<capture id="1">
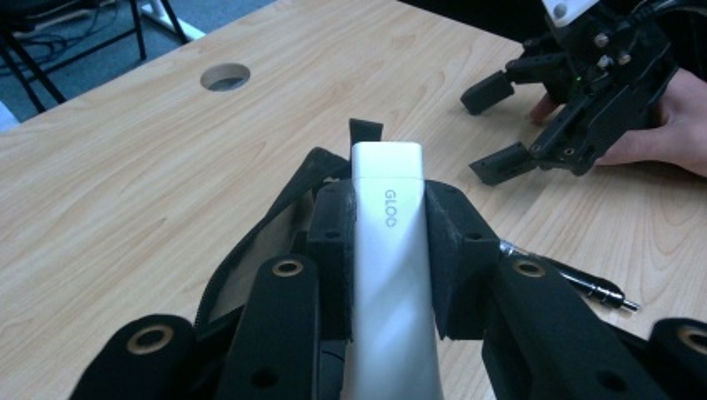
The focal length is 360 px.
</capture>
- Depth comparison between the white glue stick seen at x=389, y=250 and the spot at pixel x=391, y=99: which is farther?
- It would be the spot at pixel x=391, y=99.
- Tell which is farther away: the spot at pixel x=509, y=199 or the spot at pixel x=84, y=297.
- The spot at pixel x=509, y=199 is further away.
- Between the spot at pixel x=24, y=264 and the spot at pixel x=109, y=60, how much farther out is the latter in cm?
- My estimate is 113.0 centimeters.
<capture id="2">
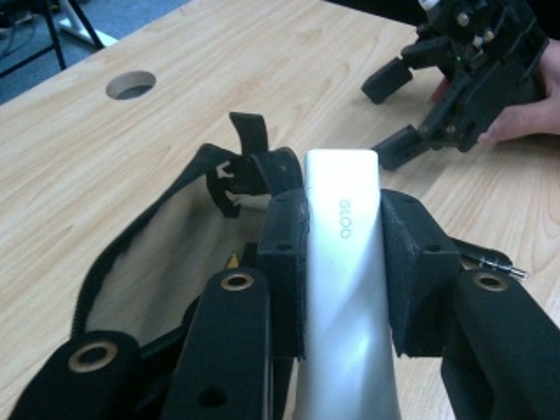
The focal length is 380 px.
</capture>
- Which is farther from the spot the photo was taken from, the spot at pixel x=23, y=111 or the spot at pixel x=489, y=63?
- It would be the spot at pixel x=23, y=111.
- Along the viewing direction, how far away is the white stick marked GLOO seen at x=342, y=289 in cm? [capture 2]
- The camera is 9.2 centimeters from the white stick marked GLOO seen at x=342, y=289.
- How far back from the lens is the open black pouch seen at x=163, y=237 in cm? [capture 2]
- The camera is 27.1 centimeters from the open black pouch seen at x=163, y=237.
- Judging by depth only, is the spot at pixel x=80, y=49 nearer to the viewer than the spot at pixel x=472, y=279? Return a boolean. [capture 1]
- false
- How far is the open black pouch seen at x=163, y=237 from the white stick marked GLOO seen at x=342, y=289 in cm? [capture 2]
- Somewhere around 20.3 centimeters.
